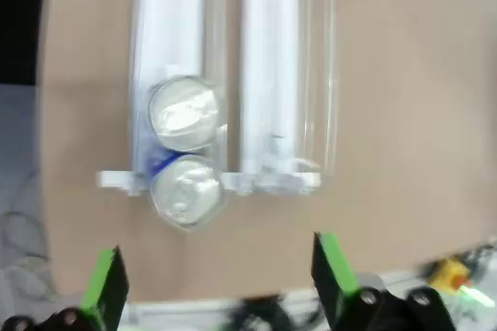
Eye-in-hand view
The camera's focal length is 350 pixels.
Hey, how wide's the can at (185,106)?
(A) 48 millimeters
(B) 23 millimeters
A
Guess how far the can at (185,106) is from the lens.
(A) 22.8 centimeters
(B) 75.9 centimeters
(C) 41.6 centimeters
A
